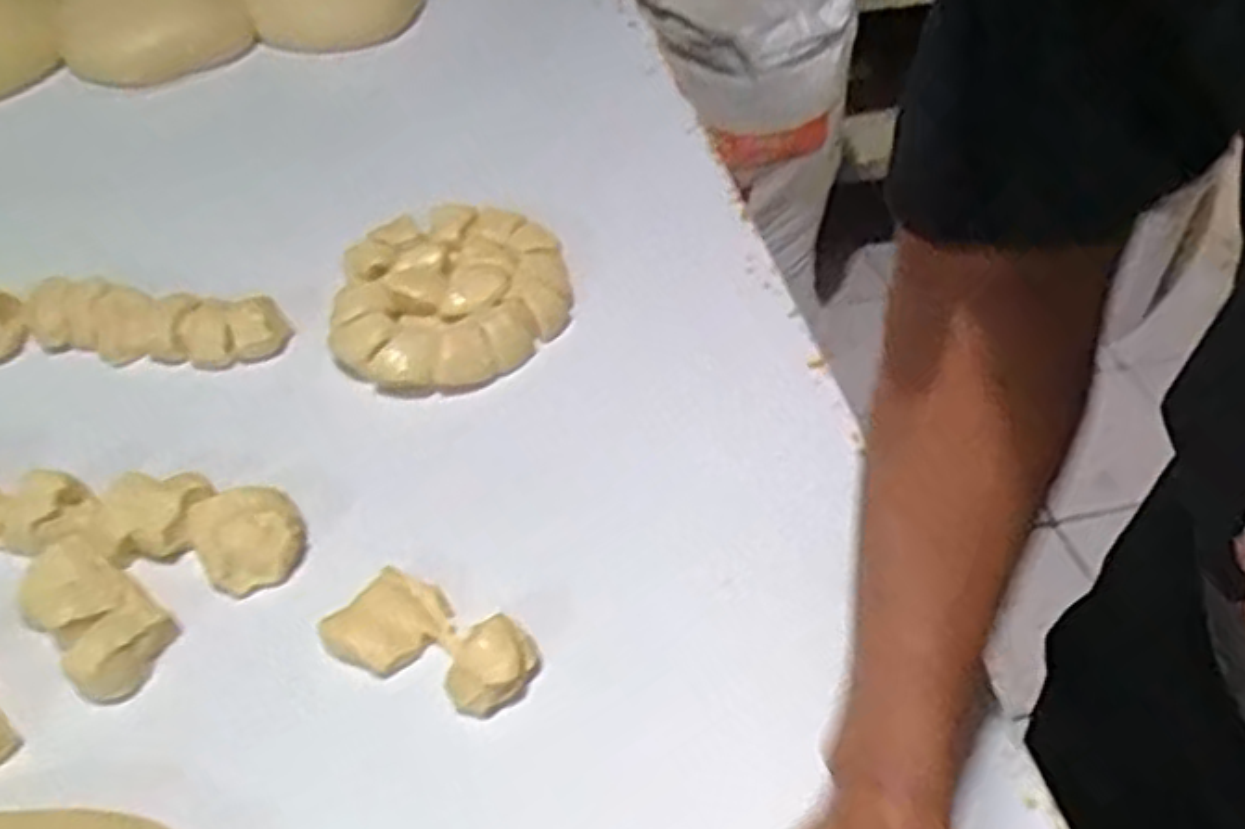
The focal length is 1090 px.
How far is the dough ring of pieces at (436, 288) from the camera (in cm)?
77.8
